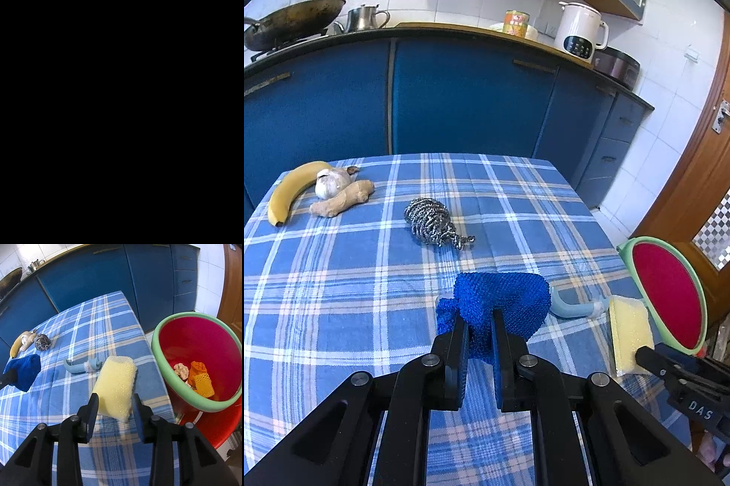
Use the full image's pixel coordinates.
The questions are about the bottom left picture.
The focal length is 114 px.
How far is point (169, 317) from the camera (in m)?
0.234
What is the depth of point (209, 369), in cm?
29.3
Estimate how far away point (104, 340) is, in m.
0.217
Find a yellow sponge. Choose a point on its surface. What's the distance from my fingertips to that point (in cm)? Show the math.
Where the fingertips would meet: at (116, 398), depth: about 12.9 cm
Yellow sponge: at (116, 381), depth: about 14.2 cm
Forward = object depth - fingertip depth = 14.2 - 12.9 = 1.3 cm
Right of the fingertips: about 0.0 cm
Down from the fingertips: about -1.8 cm
Straight-line distance = sqrt(forward^2 + right^2 + down^2) = sqrt(1.3^2 + 0.0^2 + (-1.8)^2) = 2.2 cm
